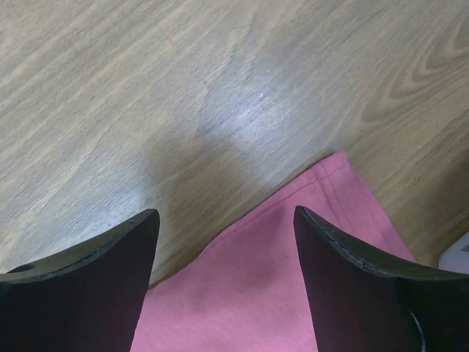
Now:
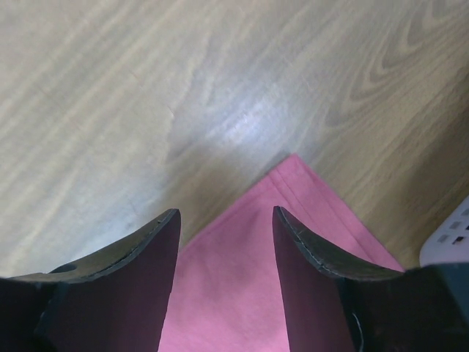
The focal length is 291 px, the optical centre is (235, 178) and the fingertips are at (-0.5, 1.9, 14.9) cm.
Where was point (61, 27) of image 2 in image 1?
out of view
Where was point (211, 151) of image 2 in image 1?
[242, 132]
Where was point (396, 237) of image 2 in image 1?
[418, 241]
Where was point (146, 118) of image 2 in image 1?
[178, 89]
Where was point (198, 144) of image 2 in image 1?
[230, 124]
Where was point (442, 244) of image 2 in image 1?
[466, 253]
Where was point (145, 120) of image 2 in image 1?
[177, 91]
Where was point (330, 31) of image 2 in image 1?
[378, 23]
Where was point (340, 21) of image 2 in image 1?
[390, 14]
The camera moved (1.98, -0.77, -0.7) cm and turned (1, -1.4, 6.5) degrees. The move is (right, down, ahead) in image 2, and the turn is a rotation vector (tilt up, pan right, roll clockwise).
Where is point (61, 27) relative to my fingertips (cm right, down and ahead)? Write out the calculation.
In image 1: out of view, so can't triangulate
Estimated depth ≈ 16.6 cm
Right of the camera ≈ -10.1 cm
Down from the camera ≈ -8.7 cm
Offset = (right, down, depth) - fingertips = (-10.1, -8.7, 16.6) - (-0.5, 1.9, 14.9) = (-9.6, -10.6, 1.7) cm
Between the fingers? no
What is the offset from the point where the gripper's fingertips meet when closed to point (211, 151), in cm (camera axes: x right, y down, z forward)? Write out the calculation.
In image 1: (242, 132)
Lens distortion: small
Corrected for the turn = (242, 132) rotated by (-1, 1.4, -6.5) degrees = (244, 136)
Shift in x = 244 - 211 = 33 px
Pixels from centre = 244 - 235 = 9 px
Depth = (focal length * move right - pixels from centre * move ahead) / shift = (291 * 1.98 - 9 * (-0.7)) / 33 = (576.18 - (-6.3)) / 33 = 582.48 / 33 = 17.7 cm
Right of the camera = (x - centre x) * depth / focal length = (211 - 235) * 17.7 / 291 = -1.5 cm
Down from the camera = (y - centre y) * depth / focal length = (151 - 178) * 17.7 / 291 = -1.6 cm
Offset = (right, down, depth) - fingertips = (-1.5, -1.6, 17.7) - (-0.5, 1.9, 14.9) = (-1.0, -3.5, 2.8) cm
Between the fingers? no
